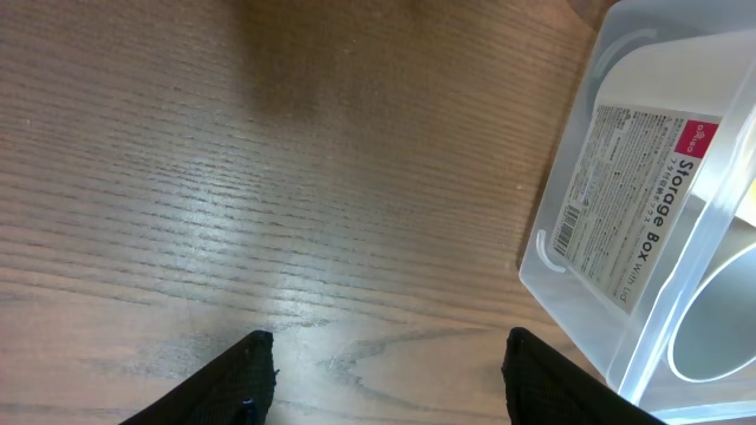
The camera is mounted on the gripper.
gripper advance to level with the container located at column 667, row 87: 8.2 centimetres.
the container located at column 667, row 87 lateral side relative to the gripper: Right.
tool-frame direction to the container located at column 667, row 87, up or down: Up.
